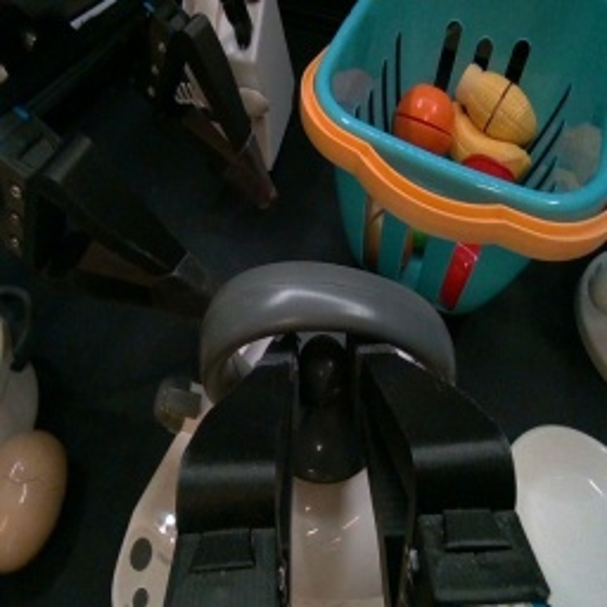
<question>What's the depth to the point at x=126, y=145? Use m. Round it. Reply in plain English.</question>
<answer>Measured from the camera, the point at x=126, y=145 is 0.43 m away.</answer>
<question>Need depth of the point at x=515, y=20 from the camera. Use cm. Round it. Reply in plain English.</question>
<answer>The camera is separated from the point at x=515, y=20 by 33 cm.</answer>
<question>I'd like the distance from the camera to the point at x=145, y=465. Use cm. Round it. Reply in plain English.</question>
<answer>The distance between the lens and the point at x=145, y=465 is 26 cm.</answer>
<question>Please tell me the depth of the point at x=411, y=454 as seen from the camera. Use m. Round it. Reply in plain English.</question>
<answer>Looking through the camera, the point at x=411, y=454 is about 0.07 m away.</answer>
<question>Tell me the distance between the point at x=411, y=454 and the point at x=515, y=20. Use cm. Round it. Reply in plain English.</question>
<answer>The point at x=411, y=454 and the point at x=515, y=20 are 37 cm apart.</answer>
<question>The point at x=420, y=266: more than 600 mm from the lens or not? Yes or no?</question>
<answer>No</answer>
